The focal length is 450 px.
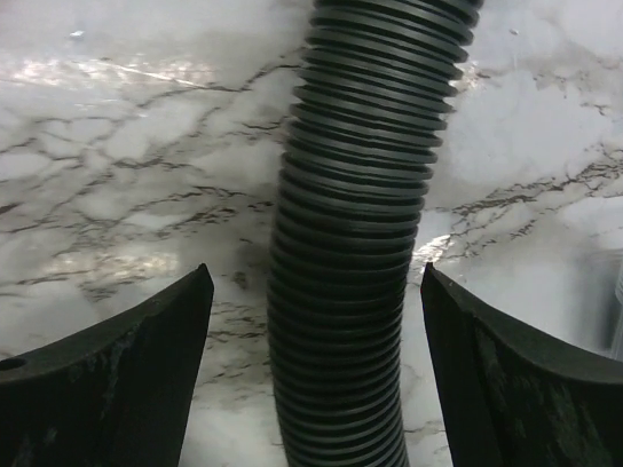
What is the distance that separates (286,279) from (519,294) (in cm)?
11.2

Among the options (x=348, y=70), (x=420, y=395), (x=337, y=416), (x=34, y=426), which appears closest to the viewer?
(x=34, y=426)

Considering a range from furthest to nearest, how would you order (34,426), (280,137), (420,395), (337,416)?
(420,395) → (280,137) → (337,416) → (34,426)

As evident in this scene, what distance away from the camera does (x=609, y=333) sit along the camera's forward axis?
19.9 centimetres

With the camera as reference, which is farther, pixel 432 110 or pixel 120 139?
pixel 120 139

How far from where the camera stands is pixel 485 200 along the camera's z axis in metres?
0.174

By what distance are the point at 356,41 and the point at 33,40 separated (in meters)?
0.106

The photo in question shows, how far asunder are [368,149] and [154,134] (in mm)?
80

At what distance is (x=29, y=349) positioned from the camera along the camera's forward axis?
0.576ft

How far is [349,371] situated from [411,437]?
9.5 cm

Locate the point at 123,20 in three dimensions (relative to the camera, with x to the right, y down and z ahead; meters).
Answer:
(-0.061, -0.069, 0.145)

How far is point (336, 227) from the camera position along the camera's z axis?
0.122 meters

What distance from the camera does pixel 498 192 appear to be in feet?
0.570

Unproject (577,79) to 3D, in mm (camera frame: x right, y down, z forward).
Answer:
(101, -59, 163)

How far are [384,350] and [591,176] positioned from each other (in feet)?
0.377

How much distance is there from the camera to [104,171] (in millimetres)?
159

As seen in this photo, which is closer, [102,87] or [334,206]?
[334,206]

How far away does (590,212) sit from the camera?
18.0 centimetres

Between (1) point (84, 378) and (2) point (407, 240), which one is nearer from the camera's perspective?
(1) point (84, 378)

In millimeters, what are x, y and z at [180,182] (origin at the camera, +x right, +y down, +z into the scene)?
(-47, -18, 162)

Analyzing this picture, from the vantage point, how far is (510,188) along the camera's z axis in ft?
0.570

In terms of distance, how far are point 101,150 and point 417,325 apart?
0.454 feet

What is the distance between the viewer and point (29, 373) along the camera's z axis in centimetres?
7.2
